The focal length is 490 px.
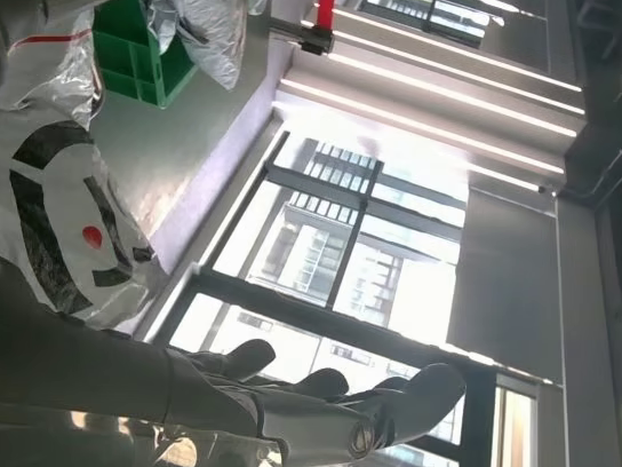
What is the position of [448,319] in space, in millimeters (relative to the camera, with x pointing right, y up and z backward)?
(864, -541, -3031)

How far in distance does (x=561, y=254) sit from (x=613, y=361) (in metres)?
0.76

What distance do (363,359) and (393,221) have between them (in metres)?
1.11

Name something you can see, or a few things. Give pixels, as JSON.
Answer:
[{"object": "package", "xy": [63, 219]}]

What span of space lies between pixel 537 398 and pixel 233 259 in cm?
199.1

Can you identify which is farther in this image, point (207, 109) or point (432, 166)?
point (432, 166)

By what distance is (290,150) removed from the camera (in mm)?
3899

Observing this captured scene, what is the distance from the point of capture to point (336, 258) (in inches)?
130.19

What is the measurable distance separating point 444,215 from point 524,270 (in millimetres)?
687

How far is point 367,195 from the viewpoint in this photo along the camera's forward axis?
3.64 m

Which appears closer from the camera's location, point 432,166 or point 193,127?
point 193,127

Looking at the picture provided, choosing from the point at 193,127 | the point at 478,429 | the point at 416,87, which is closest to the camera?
the point at 193,127

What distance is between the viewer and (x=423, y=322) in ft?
9.92

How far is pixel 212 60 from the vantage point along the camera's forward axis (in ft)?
1.85

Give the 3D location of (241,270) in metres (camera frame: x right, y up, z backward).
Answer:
(-0.439, -0.241, -3.172)

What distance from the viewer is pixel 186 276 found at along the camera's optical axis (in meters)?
2.91

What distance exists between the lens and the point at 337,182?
3.72 m

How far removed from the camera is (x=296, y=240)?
3.38m
